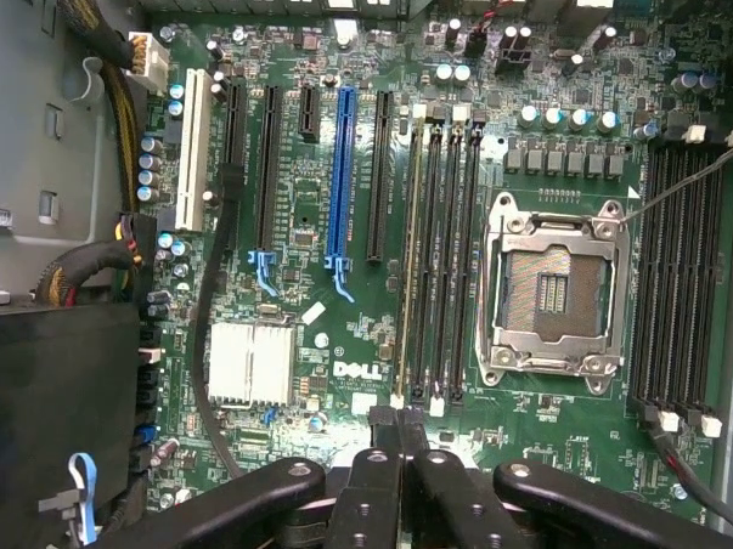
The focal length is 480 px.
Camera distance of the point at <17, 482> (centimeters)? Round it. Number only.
17
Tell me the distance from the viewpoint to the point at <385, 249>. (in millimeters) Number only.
262
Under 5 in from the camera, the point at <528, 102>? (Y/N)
N
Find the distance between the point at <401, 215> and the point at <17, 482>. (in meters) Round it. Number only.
0.20
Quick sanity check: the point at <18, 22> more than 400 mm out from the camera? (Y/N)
N
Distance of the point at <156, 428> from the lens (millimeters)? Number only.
272
